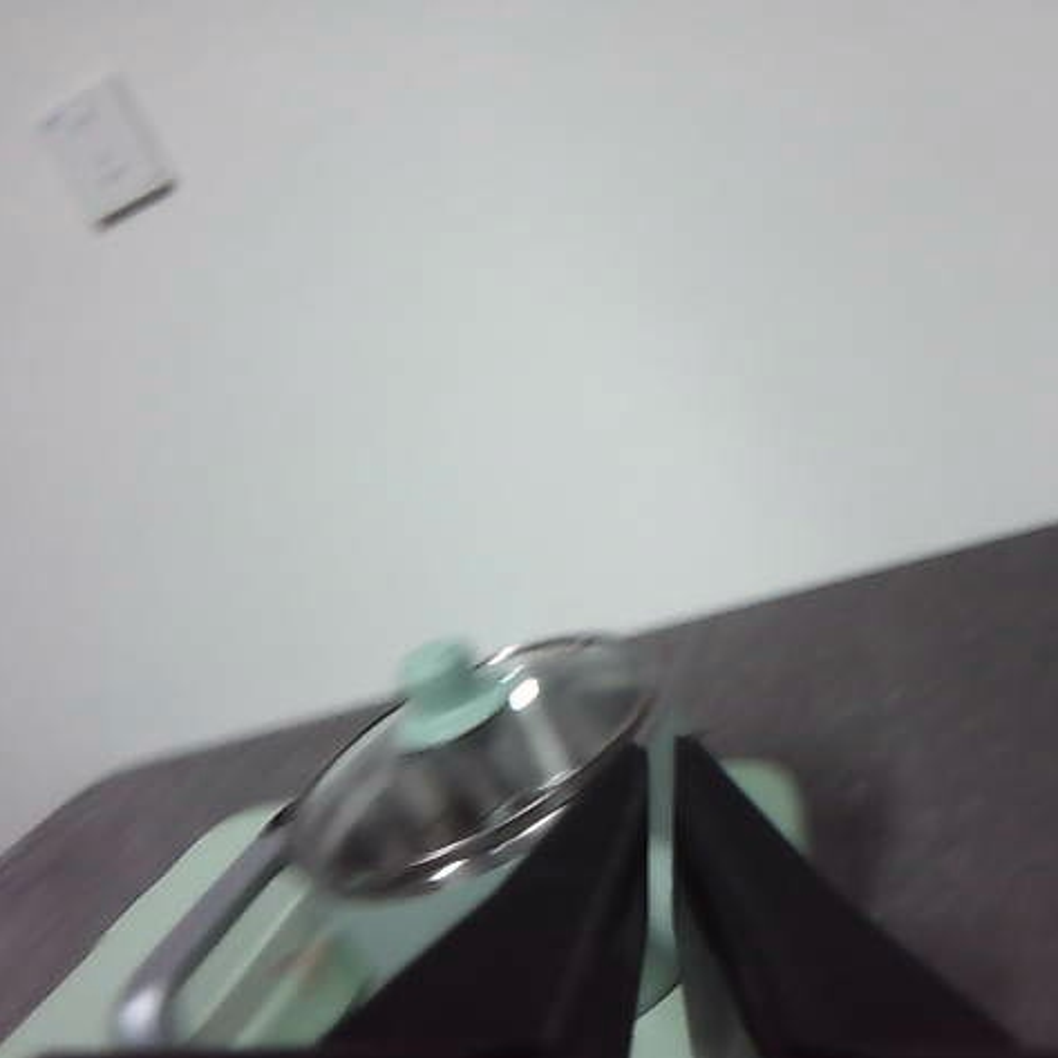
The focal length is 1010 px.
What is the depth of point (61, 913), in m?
0.761
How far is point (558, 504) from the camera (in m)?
0.813
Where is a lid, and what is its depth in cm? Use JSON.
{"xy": [499, 788], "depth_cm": 39.6}
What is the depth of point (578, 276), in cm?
74.1
